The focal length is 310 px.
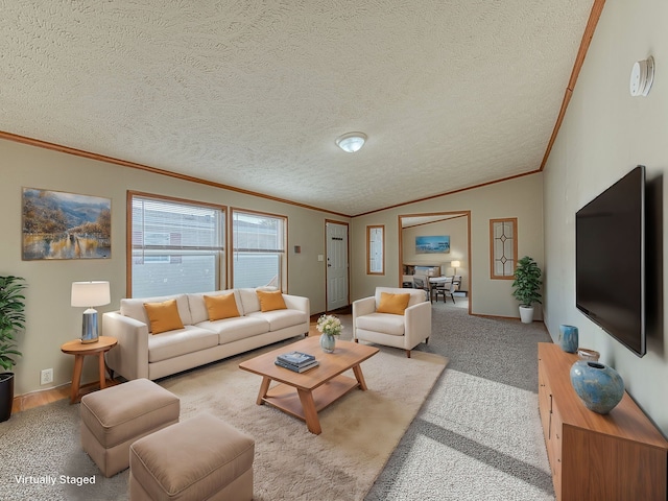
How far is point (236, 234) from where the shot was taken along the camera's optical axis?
4898 millimetres

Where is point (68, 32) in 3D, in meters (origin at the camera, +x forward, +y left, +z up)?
(1.68, 1.44, 1.18)

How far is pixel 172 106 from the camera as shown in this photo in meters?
2.47

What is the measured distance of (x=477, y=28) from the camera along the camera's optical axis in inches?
78.0

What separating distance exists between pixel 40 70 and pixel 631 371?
3.82 meters

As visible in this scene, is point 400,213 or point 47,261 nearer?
point 47,261

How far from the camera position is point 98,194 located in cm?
329

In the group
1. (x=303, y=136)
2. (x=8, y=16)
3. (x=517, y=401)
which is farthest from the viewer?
(x=303, y=136)

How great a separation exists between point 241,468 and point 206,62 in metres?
2.38

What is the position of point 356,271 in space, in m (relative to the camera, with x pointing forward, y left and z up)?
(7.66, -0.55, -0.53)

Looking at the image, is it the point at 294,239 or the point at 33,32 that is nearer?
the point at 33,32

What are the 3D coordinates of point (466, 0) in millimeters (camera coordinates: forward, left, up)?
(1748, -745, 1411)

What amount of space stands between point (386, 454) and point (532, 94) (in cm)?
336

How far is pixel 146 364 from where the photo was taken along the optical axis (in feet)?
9.50

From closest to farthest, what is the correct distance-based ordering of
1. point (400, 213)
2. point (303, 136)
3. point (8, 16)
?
1. point (8, 16)
2. point (303, 136)
3. point (400, 213)

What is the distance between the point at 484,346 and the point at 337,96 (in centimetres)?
374

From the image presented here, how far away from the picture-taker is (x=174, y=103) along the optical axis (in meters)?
2.43

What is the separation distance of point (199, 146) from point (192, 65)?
4.38ft

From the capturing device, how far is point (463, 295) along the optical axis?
9820mm

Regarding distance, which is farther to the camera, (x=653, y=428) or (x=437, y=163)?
(x=437, y=163)

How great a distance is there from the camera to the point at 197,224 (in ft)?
14.4

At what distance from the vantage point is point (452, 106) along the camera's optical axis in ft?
9.72

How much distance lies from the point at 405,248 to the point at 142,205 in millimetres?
9008
